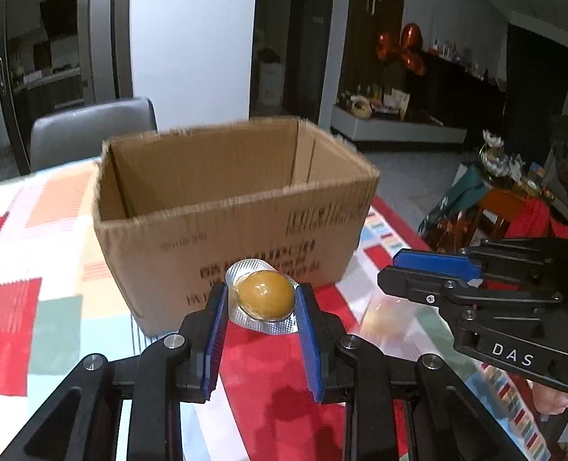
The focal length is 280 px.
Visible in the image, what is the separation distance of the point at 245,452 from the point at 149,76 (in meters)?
1.375

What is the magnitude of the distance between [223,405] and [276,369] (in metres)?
0.061

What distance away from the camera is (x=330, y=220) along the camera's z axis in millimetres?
232

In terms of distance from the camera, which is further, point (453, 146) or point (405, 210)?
point (453, 146)

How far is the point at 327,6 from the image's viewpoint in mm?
2017

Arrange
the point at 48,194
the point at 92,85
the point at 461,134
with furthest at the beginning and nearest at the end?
the point at 461,134 > the point at 92,85 > the point at 48,194

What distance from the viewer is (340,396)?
2.65 inches

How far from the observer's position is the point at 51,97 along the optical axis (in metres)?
2.039

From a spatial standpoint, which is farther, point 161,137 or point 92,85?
point 92,85

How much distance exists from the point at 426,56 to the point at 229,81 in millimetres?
2284

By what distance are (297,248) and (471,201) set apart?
0.470m

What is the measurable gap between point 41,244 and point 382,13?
9.263 feet

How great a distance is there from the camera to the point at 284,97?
11.006 ft

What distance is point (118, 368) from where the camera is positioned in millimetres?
65

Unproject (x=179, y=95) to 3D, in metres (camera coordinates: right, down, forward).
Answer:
(-0.498, -0.657, 1.153)

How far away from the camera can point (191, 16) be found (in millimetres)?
911

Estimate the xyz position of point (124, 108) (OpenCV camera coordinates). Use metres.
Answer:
(-0.388, -0.301, 0.545)

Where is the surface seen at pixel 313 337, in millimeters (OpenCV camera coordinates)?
(10, 35, 84)

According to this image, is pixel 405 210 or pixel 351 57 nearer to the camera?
pixel 405 210

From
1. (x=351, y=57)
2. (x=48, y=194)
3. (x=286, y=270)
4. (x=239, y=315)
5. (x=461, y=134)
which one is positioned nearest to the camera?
(x=239, y=315)

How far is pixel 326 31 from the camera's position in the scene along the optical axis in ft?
7.142

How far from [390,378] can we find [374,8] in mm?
2740

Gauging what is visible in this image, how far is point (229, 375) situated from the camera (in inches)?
8.89
